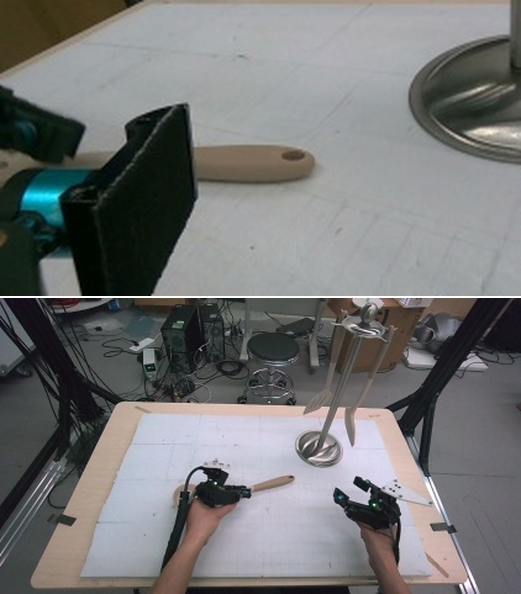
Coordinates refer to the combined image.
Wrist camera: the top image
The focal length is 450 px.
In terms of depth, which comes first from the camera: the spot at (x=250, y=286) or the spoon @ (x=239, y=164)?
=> spot at (x=250, y=286)
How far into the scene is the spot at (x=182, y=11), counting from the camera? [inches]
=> 24.2
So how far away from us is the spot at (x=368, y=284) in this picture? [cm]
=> 19.1
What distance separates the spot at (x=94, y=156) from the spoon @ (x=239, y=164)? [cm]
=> 13.0
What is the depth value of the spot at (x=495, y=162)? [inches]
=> 8.7
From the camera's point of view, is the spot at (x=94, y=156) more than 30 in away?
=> no
